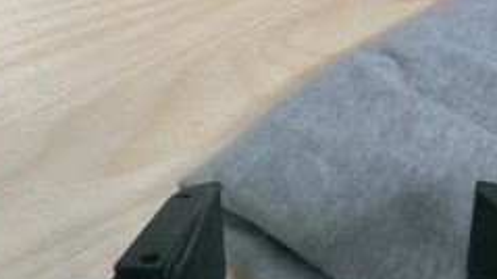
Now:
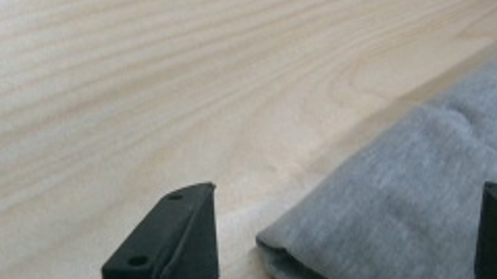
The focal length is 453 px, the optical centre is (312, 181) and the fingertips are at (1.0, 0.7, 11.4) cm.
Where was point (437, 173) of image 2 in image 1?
[360, 112]
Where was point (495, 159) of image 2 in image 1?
[419, 99]
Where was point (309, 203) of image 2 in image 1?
[228, 147]
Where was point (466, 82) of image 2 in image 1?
[400, 28]
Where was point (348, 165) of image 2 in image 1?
[271, 110]
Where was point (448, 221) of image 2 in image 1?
[367, 154]
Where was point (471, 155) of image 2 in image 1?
[395, 95]
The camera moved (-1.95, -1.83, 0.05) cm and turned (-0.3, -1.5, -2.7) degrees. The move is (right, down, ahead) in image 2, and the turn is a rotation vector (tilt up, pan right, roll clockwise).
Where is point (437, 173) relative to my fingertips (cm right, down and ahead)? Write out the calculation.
In image 1: (360, 112)
Lens distortion: small
Corrected for the turn = (360, 112) rotated by (0.3, 1.5, 2.7) degrees = (375, 112)
Shift in x = 375 - 437 = -62 px
Pixels from centre = 375 - 312 = 63 px
Depth = (focal length × move right - pixels from centre × move ahead) / shift = (453 × (-1.95) - 63 × 0.05) / (-62) = (-883.35 - 3.15) / (-62) = -886.5 / (-62) = 14.3 cm
Right of the camera = (x - centre x) × depth / focal length = (437 - 312) × 14.3 / 453 = 3.9 cm
Down from the camera = (y - centre y) × depth / focal length = (173 - 181) × 14.3 / 453 = -0.3 cm
From the fingertips = (right, down, depth) - fingertips = (3.9, -0.3, 14.3) - (1.0, 0.7, 11.4) = (2.9, -1.0, 2.9) cm
Is that point where the fingertips would close? no
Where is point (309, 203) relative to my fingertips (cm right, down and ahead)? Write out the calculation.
In image 1: (228, 147)
Lens distortion: small
Corrected for the turn = (228, 147) rotated by (0.3, 1.5, 2.7) degrees = (242, 141)
Shift in x = 242 - 309 = -67 px
Pixels from centre = 242 - 312 = -70 px
Depth = (focal length × move right - pixels from centre × move ahead) / shift = (453 × (-1.95) - (-70) × 0.05) / (-67) = (-883.35 - (-3.5)) / (-67) = -879.85 / (-67) = 13.1 cm
Right of the camera = (x - centre x) × depth / focal length = (309 - 312) × 13.1 / 453 = -0.1 cm
Down from the camera = (y - centre y) × depth / focal length = (203 - 181) × 13.1 / 453 = 0.6 cm
From the fingertips = (right, down, depth) - fingertips = (-0.1, 0.6, 13.1) - (1.0, 0.7, 11.4) = (-1.1, -0.1, 1.7) cm
Is that point where the fingertips would close? no
